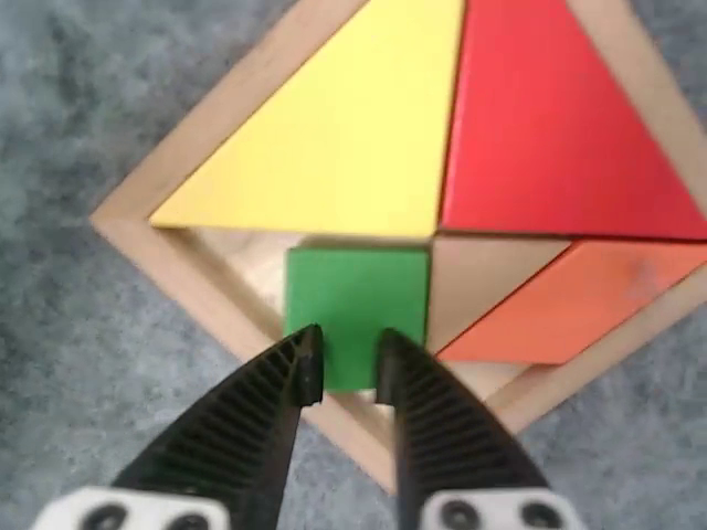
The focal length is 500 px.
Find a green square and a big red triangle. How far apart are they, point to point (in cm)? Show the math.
Green square: at (357, 298), depth ≈ 13.1 cm
Big red triangle: at (540, 122), depth ≈ 11.7 cm
Offset across the image ≈ 6.0 cm
Depth offset = 13.1 - 11.7 = 1.4 cm
Distance = √(offset across the image² + depth offset²) = √(6.0² + 1.4²) = 6.2 cm
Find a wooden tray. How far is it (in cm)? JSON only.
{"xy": [187, 284], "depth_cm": 13.1}
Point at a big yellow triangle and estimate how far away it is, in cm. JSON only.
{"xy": [343, 122], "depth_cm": 11.7}
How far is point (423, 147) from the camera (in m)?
0.118
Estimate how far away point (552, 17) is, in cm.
11.0
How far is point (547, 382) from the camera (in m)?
0.140
